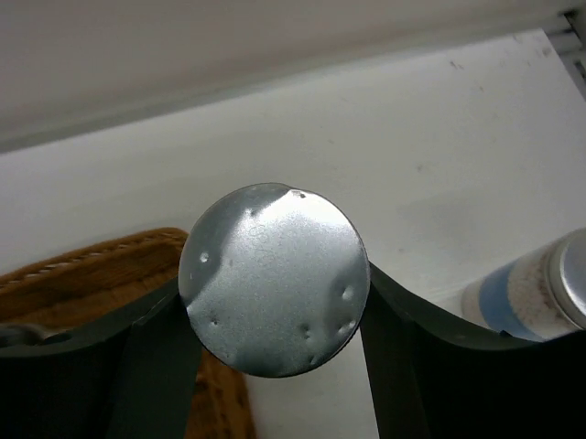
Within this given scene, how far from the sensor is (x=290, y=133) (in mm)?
399

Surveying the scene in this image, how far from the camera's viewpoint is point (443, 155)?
36.9 centimetres

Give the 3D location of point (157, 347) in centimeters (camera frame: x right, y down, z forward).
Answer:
(-3.5, 3.2, 9.1)

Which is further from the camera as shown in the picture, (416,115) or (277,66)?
(277,66)

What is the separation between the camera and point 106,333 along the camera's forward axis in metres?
0.08

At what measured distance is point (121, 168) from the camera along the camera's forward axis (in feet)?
1.34

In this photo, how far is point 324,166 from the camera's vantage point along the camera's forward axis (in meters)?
0.38

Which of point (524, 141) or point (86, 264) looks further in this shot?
point (524, 141)

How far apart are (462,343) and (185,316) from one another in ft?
0.26

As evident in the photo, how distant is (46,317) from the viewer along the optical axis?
1.136 ft

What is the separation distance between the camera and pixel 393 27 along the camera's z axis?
1.332 ft

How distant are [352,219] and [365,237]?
0.070ft

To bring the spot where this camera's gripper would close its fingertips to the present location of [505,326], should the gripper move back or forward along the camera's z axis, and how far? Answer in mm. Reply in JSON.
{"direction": "forward", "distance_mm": 98}

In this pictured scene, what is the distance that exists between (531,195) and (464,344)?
349mm

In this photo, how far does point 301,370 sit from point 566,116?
41.6cm

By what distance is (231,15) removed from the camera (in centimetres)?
35.4

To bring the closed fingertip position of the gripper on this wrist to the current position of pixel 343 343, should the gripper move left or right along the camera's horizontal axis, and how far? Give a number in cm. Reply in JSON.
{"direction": "right", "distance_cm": 1.9}

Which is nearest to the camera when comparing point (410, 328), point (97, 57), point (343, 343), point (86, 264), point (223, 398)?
point (410, 328)

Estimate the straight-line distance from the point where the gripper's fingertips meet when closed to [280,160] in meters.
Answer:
0.25

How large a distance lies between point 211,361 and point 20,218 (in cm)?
30.1

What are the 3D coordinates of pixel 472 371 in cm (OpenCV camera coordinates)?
(2.5, 2.1, 5.1)

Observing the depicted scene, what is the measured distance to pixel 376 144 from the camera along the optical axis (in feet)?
1.25

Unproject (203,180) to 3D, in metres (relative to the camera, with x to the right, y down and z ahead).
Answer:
(-0.098, -0.045, 0.390)

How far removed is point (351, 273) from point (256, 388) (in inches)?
9.66

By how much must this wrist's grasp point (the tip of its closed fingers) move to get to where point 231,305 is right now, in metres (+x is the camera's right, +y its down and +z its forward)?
(-0.014, 0.006, -0.040)

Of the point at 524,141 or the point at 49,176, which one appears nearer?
the point at 524,141

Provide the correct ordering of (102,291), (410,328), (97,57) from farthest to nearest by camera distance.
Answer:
(97,57), (102,291), (410,328)
